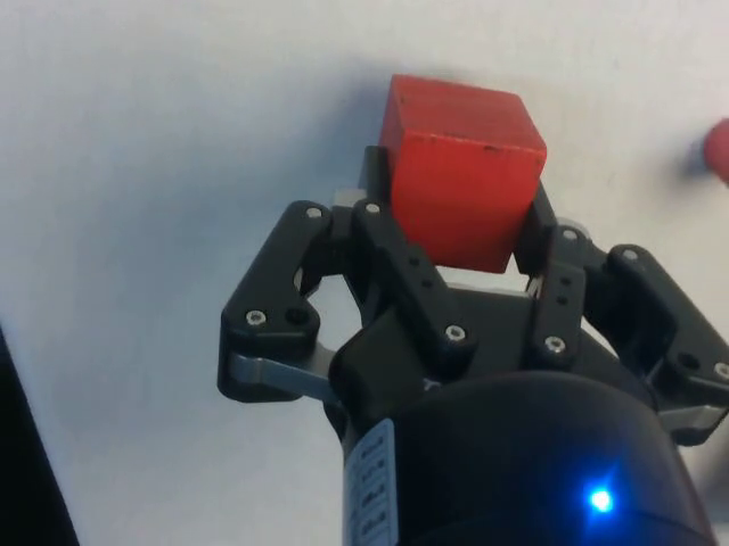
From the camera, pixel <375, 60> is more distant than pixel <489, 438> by 17 centimetres.
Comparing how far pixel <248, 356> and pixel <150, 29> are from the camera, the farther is pixel <150, 29>.
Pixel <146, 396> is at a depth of 39 centimetres.
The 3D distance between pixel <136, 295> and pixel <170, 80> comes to 12 centimetres.
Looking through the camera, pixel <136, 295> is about 35 centimetres away.
